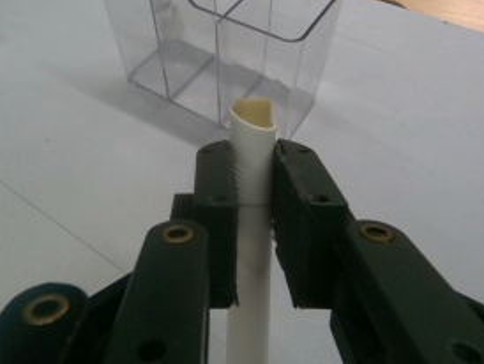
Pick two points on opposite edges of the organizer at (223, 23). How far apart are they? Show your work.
True size ≈ 13.0 cm
Edges: (112, 25), (328, 47)
Apparent size = √((328 - 112)² + (47 - 25)²) = 217 px
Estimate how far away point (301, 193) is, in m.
0.08
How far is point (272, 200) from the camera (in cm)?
10.2
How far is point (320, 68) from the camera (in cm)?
23.1
